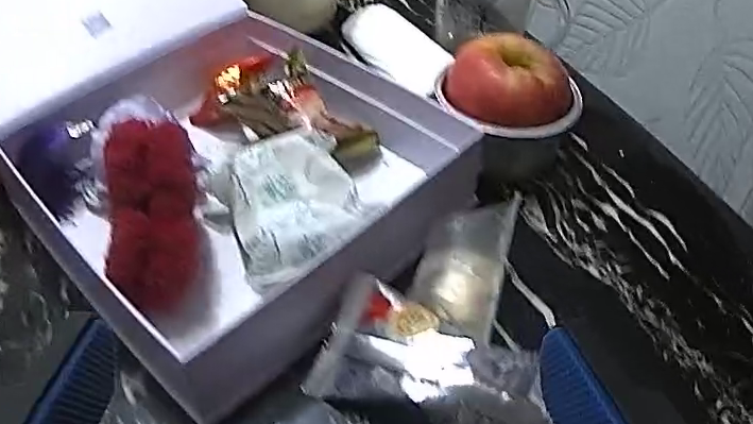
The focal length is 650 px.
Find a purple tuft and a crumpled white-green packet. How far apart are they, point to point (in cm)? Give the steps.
Purple tuft: pixel (53, 159), depth ≈ 39.1 cm
Crumpled white-green packet: pixel (292, 208), depth ≈ 35.4 cm
Offset across the image ≈ 15.7 cm
Depth offset = 39.1 − 35.4 = 3.7 cm
Total distance = √(offset across the image² + depth offset²) = √(15.7² + 3.7²) = 16.1 cm
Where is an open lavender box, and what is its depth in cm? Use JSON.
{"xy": [240, 363], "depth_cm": 28.8}
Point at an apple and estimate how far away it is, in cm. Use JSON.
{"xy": [510, 75], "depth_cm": 37.8}
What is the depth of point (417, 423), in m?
0.292
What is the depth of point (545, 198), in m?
0.410
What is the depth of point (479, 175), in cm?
41.5
